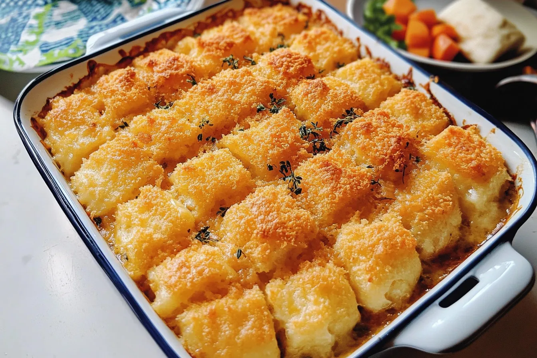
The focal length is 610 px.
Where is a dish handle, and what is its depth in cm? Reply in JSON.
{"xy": [134, 27], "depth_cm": 41.7}
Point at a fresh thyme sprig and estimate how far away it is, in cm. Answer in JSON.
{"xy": [290, 177], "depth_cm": 34.9}
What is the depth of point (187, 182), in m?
0.34
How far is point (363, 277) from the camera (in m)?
0.31
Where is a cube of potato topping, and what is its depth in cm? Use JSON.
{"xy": [472, 176], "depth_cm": 34.8}
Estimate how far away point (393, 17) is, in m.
0.52
